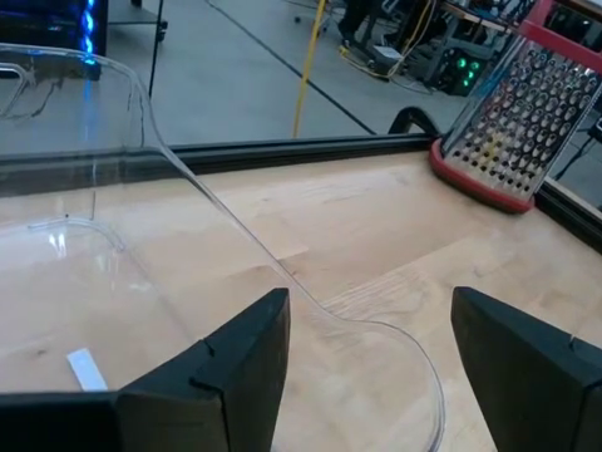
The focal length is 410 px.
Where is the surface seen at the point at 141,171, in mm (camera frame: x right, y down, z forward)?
(-125, -43, 331)

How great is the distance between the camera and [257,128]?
7.829 ft

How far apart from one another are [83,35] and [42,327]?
2.35 meters

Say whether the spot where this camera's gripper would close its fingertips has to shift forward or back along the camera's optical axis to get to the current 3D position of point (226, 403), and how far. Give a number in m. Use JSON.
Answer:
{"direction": "back", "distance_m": 0.046}

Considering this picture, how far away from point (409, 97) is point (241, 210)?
13.045 ft

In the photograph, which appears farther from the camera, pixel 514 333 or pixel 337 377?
pixel 337 377

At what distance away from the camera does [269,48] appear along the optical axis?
3.68m

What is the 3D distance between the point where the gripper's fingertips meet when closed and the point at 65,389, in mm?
173

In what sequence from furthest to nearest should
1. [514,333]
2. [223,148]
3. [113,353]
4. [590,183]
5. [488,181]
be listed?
1. [590,183]
2. [488,181]
3. [223,148]
4. [113,353]
5. [514,333]

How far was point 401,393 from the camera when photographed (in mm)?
251

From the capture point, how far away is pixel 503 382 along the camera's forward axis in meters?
0.08

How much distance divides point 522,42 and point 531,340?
479 millimetres

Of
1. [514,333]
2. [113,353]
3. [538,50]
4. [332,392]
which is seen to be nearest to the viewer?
[514,333]

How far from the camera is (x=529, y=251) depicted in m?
0.46

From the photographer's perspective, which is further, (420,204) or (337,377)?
(420,204)

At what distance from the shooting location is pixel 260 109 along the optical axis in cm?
259.7

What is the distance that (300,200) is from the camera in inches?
15.20

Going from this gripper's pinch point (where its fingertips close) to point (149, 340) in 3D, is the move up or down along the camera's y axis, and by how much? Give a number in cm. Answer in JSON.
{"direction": "down", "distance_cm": 4.3}

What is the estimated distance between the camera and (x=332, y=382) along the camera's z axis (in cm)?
24.3

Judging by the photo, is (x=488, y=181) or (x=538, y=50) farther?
(x=488, y=181)

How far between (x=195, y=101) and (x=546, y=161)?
220.9cm

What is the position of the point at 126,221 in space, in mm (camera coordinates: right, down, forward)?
(-121, -3, 293)

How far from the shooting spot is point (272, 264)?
1.005 feet

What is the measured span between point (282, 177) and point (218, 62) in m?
2.89

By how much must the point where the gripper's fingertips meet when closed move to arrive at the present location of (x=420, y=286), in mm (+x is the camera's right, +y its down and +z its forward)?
(85, 32, 234)

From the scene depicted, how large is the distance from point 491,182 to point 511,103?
97 mm

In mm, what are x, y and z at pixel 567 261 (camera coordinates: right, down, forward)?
(326, 44, 471)
